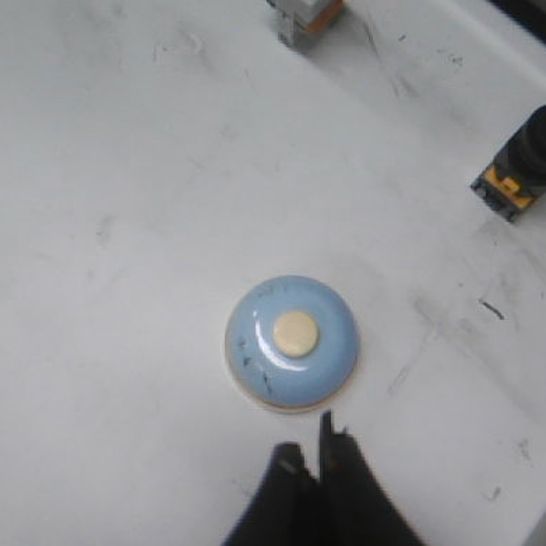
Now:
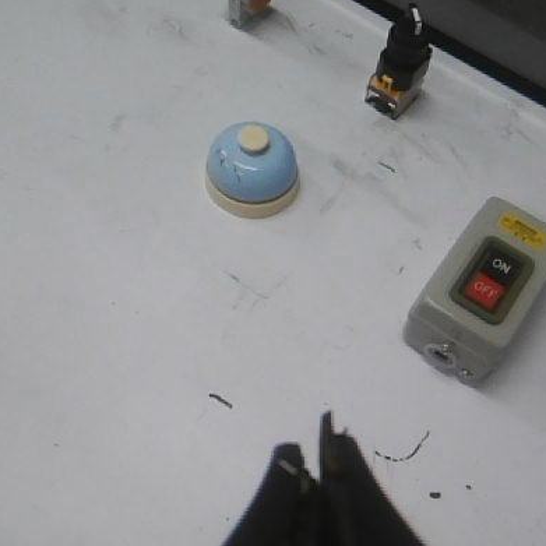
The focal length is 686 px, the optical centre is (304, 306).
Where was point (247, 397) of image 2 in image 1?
out of view
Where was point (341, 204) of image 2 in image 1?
[419, 377]
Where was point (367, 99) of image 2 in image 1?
[474, 186]
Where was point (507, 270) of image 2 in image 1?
out of view
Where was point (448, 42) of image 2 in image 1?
out of view
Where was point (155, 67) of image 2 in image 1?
[162, 124]
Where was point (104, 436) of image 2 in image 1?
out of view
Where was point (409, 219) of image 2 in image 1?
[516, 404]
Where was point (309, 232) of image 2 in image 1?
[370, 425]
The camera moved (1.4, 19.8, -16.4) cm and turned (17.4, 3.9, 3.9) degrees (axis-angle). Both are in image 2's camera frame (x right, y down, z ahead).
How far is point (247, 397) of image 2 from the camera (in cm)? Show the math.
In image 1: out of view, so can't triangulate
Estimated depth: about 39.5 cm
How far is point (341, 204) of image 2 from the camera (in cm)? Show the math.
In image 1: (419, 377)
Lens distortion: small
Corrected for the turn = (419, 377) rotated by (-17.4, -3.9, -3.9) degrees = (391, 592)
Shift in y = 592 - 204 = 388 px
Pixels from centre = 592 - 306 = 286 px
Depth = (focal length * move down - pixels from centre * move ahead) / shift = (686 * 19.8 - 286 * (-16.4)) / 388 = (13582.8 - (-4690.4)) / 388 = 18273.2 / 388 = 47.1 cm
